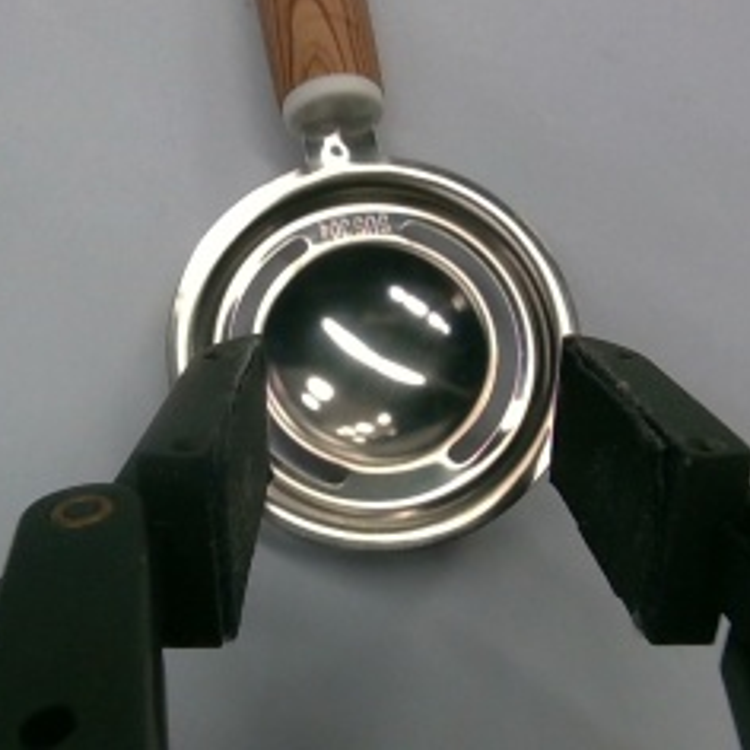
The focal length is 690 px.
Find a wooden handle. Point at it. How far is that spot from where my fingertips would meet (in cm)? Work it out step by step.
Where the fingertips would meet: pixel (428, 408), depth ≈ 11.2 cm
Wooden handle: pixel (322, 49), depth ≈ 13.0 cm
Forward = object depth - fingertip depth = 13.0 - 11.2 = 1.8 cm
Right of the fingertips ≈ -1.8 cm
Down from the fingertips ≈ -6.7 cm
Straight-line distance = √(forward² + right² + down²) = √(1.8² + (-1.8)² + (-6.7)²) = 7.2 cm
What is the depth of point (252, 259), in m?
0.116
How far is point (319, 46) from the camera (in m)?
0.130
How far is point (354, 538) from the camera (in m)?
0.120
